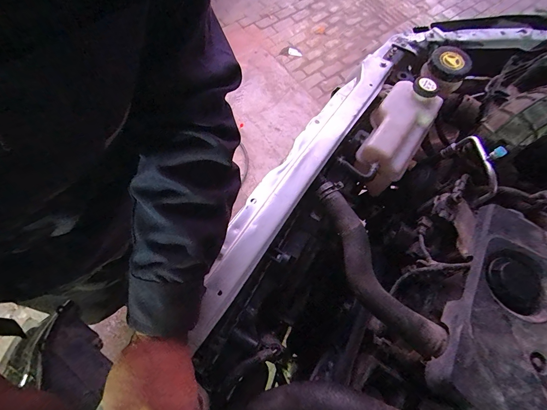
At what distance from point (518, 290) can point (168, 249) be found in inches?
18.90

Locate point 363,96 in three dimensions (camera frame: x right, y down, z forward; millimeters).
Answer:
(185, -224, 571)

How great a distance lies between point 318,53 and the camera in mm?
2278

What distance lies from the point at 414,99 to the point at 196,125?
1.665 feet

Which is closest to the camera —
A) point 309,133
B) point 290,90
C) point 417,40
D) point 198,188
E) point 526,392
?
point 198,188

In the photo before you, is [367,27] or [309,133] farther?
[367,27]

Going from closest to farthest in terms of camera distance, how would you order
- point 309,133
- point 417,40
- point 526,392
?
point 526,392
point 309,133
point 417,40

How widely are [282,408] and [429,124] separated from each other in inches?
22.14

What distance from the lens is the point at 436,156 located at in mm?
708

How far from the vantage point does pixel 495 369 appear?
0.350 meters

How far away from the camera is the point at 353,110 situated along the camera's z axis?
537 mm

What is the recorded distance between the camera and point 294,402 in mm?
378

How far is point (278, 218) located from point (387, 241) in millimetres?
339

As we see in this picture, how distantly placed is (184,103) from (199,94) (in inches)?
0.67

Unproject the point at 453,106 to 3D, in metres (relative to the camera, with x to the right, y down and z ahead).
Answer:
(0.500, -0.275, 0.771)

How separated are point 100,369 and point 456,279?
0.587 metres

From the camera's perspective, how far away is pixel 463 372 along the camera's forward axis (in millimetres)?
349

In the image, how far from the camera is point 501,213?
468 millimetres

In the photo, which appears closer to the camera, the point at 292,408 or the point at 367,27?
the point at 292,408

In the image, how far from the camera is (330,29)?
240.6 centimetres

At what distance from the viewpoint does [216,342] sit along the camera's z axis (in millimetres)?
364

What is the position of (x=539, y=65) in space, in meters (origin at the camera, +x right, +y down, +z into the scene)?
(0.613, -0.323, 0.642)

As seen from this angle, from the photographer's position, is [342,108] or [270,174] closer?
[270,174]
